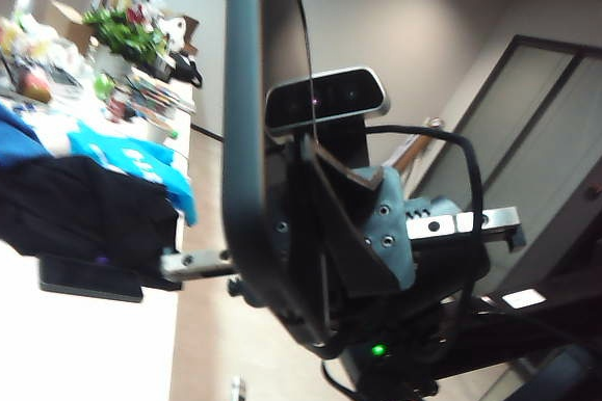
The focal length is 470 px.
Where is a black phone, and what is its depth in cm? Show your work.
Pixel: (68, 275)
Edges: (38, 271), (139, 286)
Span in pixels = √((139 − 38)² + (286 − 271)²) = 102 px
True span ≈ 15.0 cm
Distance from the camera = focal length × true span ÷ span in pixels = 470 × 15.0 ÷ 102 = 69.1 cm
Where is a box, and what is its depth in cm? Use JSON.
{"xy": [60, 16], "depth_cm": 162.9}
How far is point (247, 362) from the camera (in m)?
2.085
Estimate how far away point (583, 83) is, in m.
3.429
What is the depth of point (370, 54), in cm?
392.0
